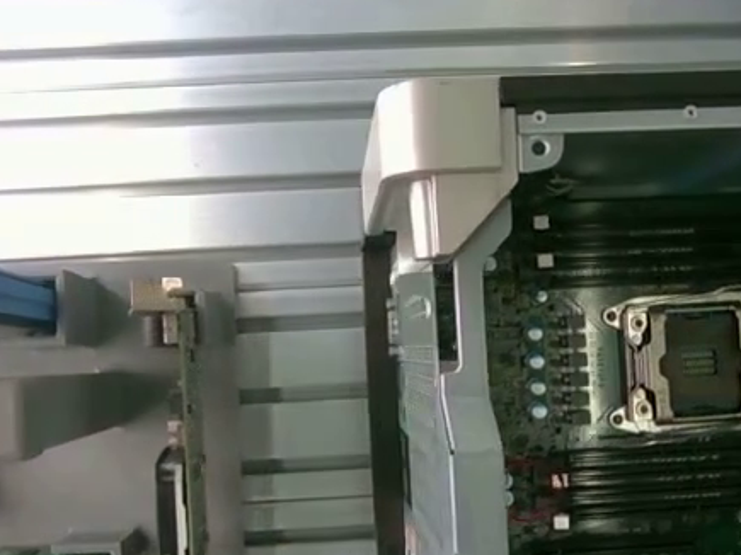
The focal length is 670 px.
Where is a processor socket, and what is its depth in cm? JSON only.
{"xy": [697, 349], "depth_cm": 36.3}
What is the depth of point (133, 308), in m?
0.253
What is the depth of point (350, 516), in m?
0.377
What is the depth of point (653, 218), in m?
0.365
